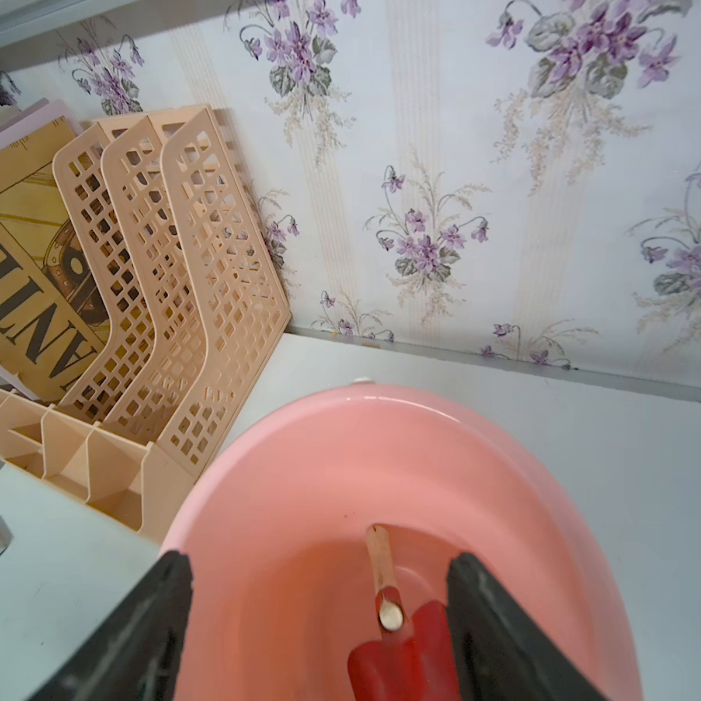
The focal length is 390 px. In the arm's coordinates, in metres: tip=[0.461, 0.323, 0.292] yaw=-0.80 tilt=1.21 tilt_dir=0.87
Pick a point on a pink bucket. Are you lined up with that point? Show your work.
Pink bucket: pixel (483, 490)
Spot straight below the gripper: (406, 680)
Gap right in the image ≈ 0.068 m
Gap up in the image ≈ 0.074 m
Image right, in the arm's axes = (cos(yaw), sin(yaw)) = (cos(-0.80), sin(-0.80)) = (0.697, -0.717)
Image up, in the arm's axes = (-sin(yaw), cos(yaw)) = (0.717, 0.697)
Move = gap right · image right + gap up · image up = 0.068 · (0.697, -0.717) + 0.074 · (0.717, 0.697) = (0.100, 0.003) m
New position = tip + move = (0.461, 0.323) + (0.100, 0.003) = (0.561, 0.326) m
Length of the move = √(0.100² + 0.003²) = 0.100 m
Lined up (within 0.02 m)? 0.100 ≥ 0.02, so no
